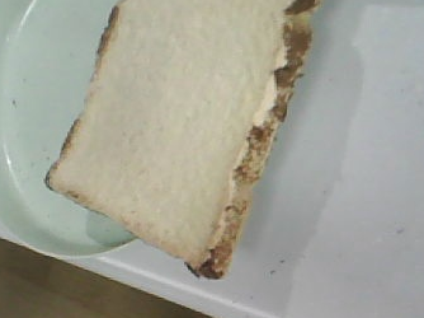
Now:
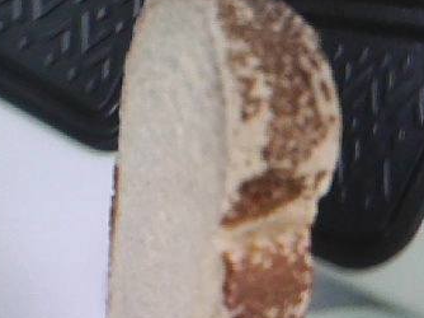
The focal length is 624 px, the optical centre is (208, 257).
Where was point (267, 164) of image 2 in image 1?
moved
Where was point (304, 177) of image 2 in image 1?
moved
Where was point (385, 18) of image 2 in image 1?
out of view
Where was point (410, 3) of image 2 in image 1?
out of view
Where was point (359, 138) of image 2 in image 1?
out of view
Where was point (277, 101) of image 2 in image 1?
moved
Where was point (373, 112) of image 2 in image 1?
out of view
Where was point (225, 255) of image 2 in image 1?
moved
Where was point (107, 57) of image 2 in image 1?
out of view
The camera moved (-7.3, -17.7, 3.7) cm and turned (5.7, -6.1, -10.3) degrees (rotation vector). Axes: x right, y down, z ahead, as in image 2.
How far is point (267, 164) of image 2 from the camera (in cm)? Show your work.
Match in image 1: it moved, so can't triangulate
Depth ≈ 9.6 cm
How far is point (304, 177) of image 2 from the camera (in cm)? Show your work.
Match in image 1: it moved, so can't triangulate
Depth ≈ 9.8 cm
